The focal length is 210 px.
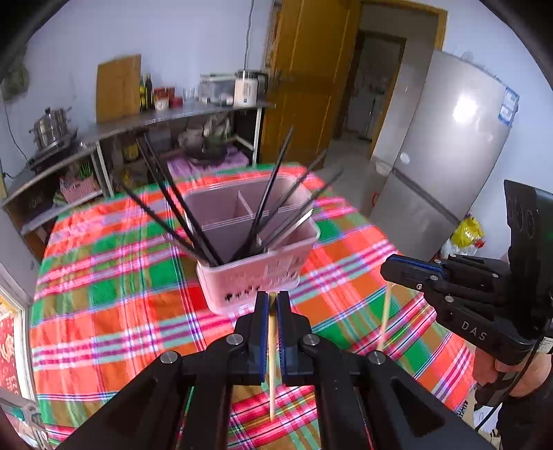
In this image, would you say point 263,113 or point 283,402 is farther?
point 263,113

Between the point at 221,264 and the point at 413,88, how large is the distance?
3.017 metres

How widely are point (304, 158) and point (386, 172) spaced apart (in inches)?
49.01

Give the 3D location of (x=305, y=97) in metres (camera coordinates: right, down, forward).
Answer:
(0.251, -1.151, 1.396)

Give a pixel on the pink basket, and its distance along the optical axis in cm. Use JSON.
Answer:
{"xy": [256, 273], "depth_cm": 24.8}

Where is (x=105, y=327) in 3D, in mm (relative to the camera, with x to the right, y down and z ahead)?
(-246, 124, 219)

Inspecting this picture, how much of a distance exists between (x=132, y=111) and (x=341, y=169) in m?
2.176

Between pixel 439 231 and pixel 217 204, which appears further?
pixel 439 231

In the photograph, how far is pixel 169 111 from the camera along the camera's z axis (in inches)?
38.57

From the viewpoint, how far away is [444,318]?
0.100 metres

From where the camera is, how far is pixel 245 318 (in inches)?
3.81

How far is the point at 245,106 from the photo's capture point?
1085mm

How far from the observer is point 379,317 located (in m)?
0.300

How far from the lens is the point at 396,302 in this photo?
31.8 cm

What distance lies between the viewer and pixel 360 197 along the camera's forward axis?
1.916 m

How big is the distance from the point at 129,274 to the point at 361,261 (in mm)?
407

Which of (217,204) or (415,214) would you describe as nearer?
(217,204)

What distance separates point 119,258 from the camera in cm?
29.7
